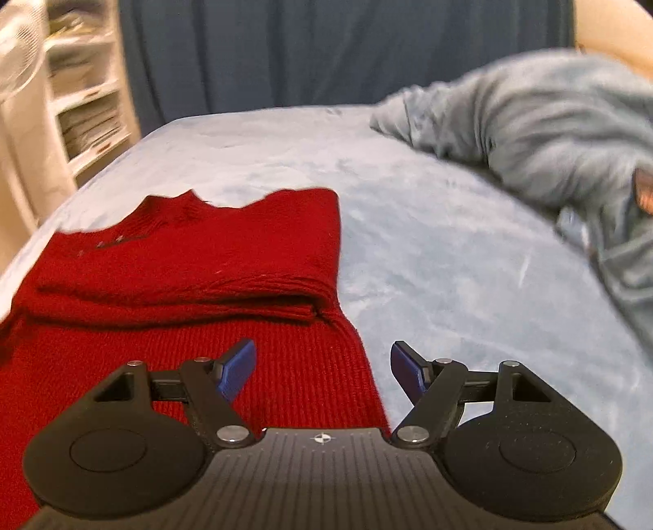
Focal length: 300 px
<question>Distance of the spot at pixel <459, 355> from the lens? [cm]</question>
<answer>roughly 24.3 centimetres</answer>
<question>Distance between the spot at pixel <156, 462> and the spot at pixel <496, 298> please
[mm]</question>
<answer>roughly 335 millimetres</answer>
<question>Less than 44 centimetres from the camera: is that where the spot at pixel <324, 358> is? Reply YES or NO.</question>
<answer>YES</answer>
